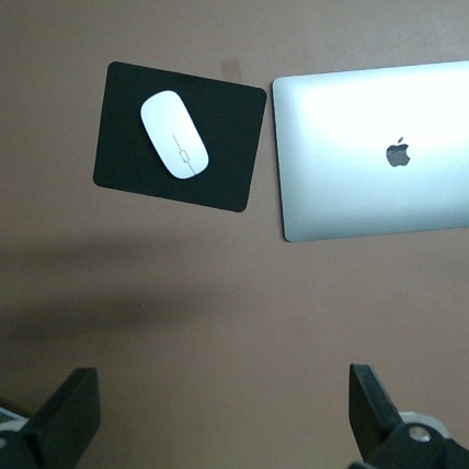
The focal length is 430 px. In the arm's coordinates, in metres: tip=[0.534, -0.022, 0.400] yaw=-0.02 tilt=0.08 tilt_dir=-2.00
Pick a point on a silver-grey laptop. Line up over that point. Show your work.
Silver-grey laptop: pixel (398, 149)
Spot straight below the gripper: (254, 213)
Gap right in the picture ≈ 0.185 m
Gap up in the picture ≈ 0.080 m
Picture right, in the arm's axes = (cos(yaw), sin(yaw)) = (cos(-0.02), sin(-0.02)) = (1.000, -0.020)
Picture up, in the arm's axes = (-sin(yaw), cos(yaw)) = (0.020, 1.000)
Move = gap right * picture right + gap up * picture up = 0.185 * (1.000, -0.020) + 0.080 * (0.020, 1.000) = (0.187, 0.076) m
Goal = tip + move = (0.534, -0.022) + (0.187, 0.076) = (0.721, 0.054) m
Length of the move = sqrt(0.187^2 + 0.076^2) = 0.202 m
Lined up before moving (within 0.02 m)? 0.202 >= 0.02, so no
